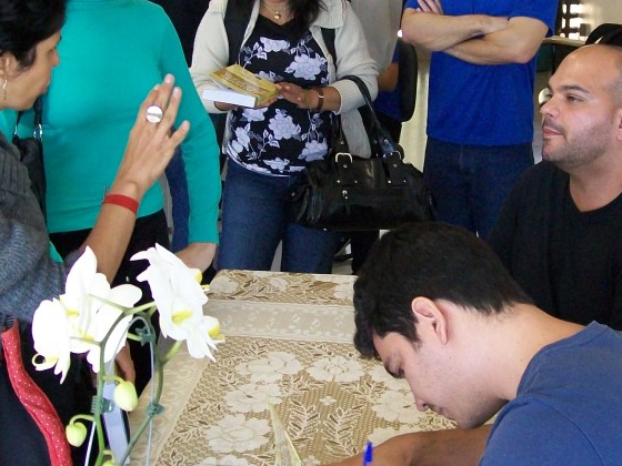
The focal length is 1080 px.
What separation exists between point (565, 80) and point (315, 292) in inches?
26.3

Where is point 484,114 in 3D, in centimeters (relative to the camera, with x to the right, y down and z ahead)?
(55, -37, 340)

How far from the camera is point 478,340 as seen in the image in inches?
53.8

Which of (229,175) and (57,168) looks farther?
(229,175)

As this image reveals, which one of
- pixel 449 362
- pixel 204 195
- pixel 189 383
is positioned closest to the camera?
pixel 449 362

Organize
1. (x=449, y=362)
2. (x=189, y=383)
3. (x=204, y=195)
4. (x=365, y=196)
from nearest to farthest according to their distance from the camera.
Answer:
(x=449, y=362)
(x=189, y=383)
(x=204, y=195)
(x=365, y=196)

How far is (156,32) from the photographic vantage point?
7.38ft

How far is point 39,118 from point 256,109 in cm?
100

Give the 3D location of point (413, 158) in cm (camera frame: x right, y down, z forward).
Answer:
(61, -44, 638)

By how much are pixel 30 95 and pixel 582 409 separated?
950mm

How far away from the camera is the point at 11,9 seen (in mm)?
1551

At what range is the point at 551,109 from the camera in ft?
6.80

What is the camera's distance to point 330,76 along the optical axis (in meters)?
3.08

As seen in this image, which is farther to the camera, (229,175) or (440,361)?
(229,175)

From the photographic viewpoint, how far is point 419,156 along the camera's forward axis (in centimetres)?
636

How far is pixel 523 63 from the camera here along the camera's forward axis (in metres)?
3.39

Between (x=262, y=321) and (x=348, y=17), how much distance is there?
1287 millimetres

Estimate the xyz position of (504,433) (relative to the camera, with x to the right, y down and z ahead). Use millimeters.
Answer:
(212, 219, 1188)

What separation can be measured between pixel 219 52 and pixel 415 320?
1.85m

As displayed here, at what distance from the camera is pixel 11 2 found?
1.55 m

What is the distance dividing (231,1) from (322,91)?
373mm

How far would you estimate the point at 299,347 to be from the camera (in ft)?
6.58
